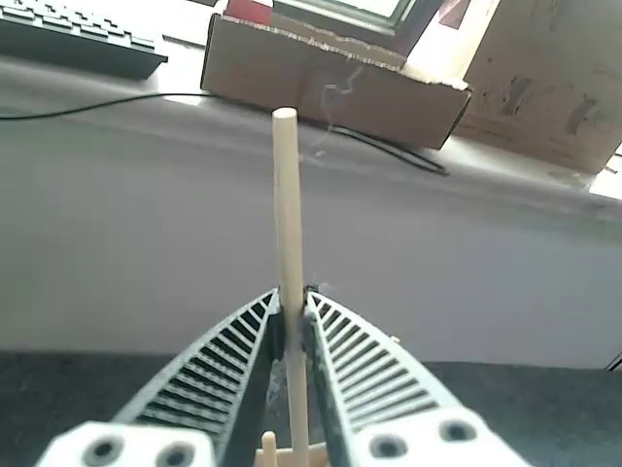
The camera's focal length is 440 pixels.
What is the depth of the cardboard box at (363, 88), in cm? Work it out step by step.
Actual size ≈ 18.1 cm
Endpoints: (208, 44), (460, 116)
Size in pixels = sqrt((460 - 208)^2 + (116 - 44)^2) = 262 px
Distance = focal length * actual size / size in pixels = 440 * 18.1 / 262 = 30.4 cm
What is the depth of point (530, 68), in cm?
39.6
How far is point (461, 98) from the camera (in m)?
0.313
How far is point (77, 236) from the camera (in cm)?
35.0
